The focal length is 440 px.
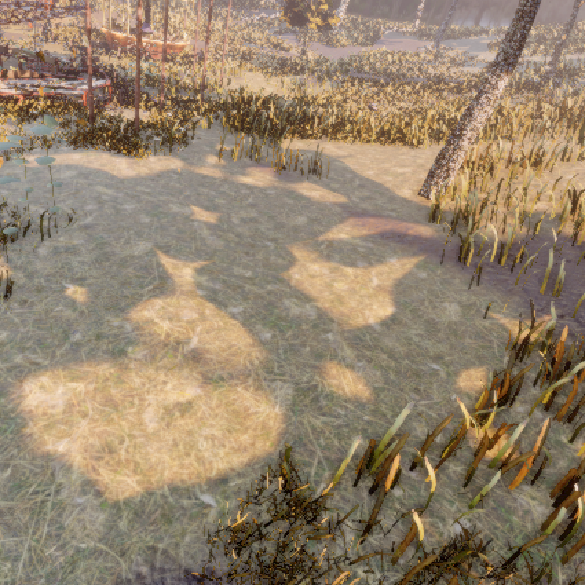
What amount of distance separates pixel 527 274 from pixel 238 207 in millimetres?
7701

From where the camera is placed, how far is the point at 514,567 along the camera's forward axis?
512cm

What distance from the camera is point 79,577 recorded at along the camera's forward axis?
4.24 m

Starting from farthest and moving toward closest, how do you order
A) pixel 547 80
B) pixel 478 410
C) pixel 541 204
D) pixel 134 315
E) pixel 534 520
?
1. pixel 547 80
2. pixel 541 204
3. pixel 134 315
4. pixel 478 410
5. pixel 534 520

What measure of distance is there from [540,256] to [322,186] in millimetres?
7164

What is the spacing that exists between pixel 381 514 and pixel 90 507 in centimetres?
358

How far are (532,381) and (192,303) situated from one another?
6421 millimetres

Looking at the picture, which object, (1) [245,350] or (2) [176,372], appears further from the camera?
(1) [245,350]

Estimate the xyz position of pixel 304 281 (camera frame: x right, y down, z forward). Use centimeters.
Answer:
(23, -25, 1007)

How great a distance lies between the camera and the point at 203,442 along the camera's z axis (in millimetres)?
5926

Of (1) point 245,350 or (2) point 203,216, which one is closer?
(1) point 245,350

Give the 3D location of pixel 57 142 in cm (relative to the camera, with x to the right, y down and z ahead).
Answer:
(-816, -518, 1443)

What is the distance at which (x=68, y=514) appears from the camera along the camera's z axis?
15.4 ft

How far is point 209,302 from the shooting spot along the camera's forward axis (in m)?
8.61

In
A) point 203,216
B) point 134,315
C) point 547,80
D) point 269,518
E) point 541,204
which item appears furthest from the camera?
point 547,80

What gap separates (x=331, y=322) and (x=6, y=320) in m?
5.91

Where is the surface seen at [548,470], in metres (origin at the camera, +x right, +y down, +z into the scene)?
(3.71, 2.62, 6.92)

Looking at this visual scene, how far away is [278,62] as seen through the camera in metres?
40.5

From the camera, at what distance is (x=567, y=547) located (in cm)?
595

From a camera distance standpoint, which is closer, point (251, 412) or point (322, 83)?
point (251, 412)

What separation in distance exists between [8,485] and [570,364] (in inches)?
340

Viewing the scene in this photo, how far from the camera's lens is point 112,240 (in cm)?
971

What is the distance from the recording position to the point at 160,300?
828 cm
